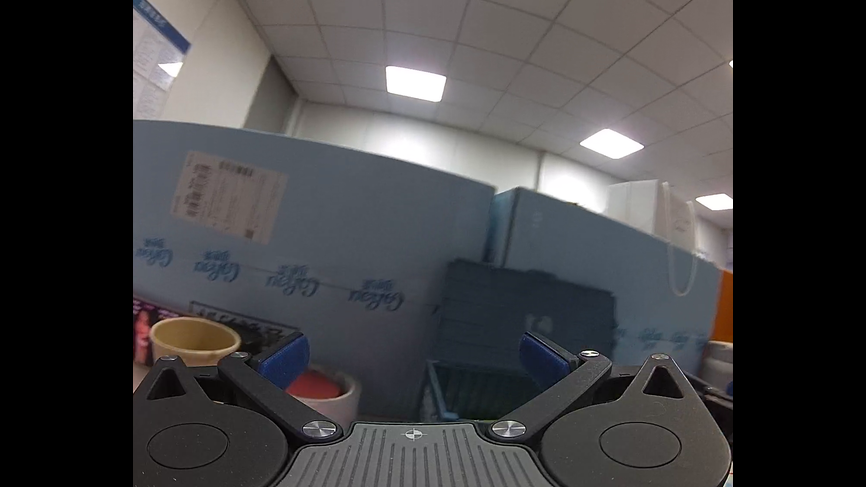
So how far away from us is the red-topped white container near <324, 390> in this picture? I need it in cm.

The depth of the red-topped white container near <324, 390> is 24.6 cm.

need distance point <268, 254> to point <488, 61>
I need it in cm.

A straight line from point <268, 254> to point <488, 61> would be 272.2 cm long.

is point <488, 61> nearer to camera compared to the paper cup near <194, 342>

No.

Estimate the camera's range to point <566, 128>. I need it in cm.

Point <566, 128> lies at roughly 326.2 cm from the camera.

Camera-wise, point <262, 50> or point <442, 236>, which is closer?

Between point <262, 50> and point <442, 236>, the one more in the foreground is point <442, 236>.

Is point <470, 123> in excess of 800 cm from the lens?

No.

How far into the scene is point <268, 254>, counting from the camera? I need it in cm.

Point <268, 254> appears at a camera distance of 28.9 cm.

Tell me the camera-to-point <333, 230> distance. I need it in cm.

From the viewpoint of this photo, point <333, 230> is 30.4 cm away.

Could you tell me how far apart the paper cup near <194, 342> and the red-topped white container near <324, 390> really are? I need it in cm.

From the paper cup near <194, 342> to the red-topped white container near <324, 390> it is 12.2 cm.

